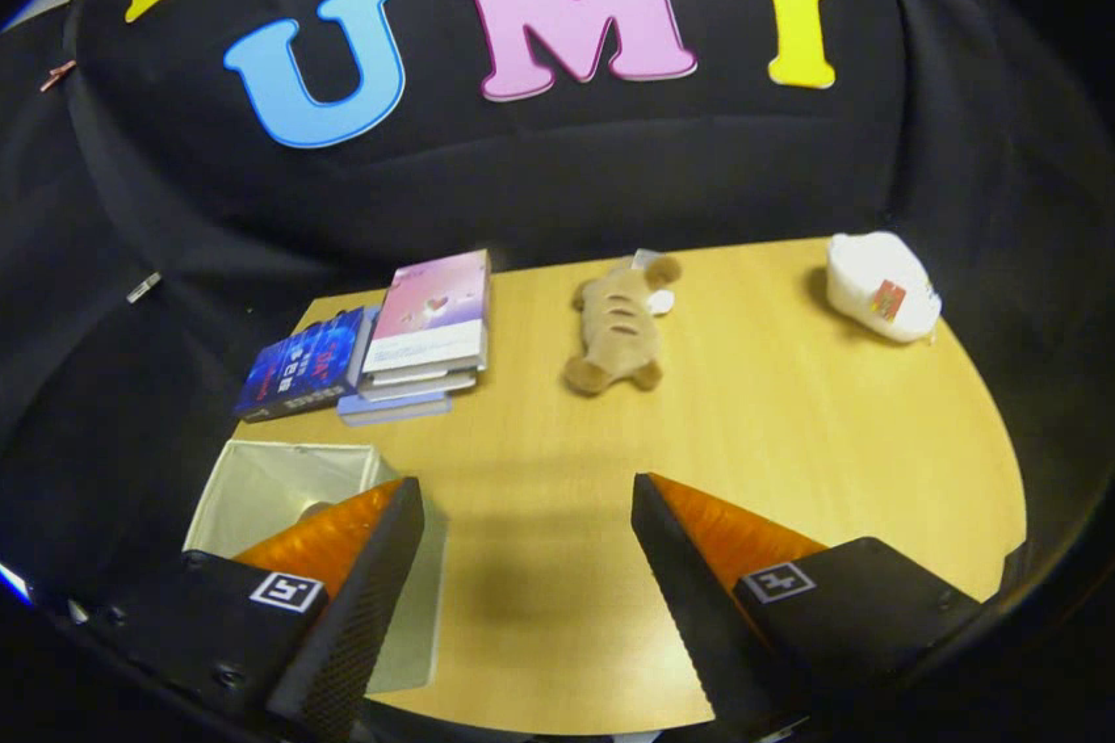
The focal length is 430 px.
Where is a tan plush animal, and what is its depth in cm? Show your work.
Location: (617, 323)
Endpoints: (579, 316), (658, 331)
Apparent size = √((658 − 579)² + (331 − 316)²) = 80 px
True size ≈ 10.8 cm
Depth = focal length × true size / apparent size = 430 × 10.8 / 80 = 58.0 cm
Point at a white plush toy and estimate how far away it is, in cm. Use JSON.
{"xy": [880, 289], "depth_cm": 40.2}
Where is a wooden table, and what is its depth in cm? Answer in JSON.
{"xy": [805, 445], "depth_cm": 37.9}
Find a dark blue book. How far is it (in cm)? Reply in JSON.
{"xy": [307, 362], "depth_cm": 60.9}
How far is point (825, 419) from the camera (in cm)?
39.4
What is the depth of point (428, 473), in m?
0.486
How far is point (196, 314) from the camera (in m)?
0.864
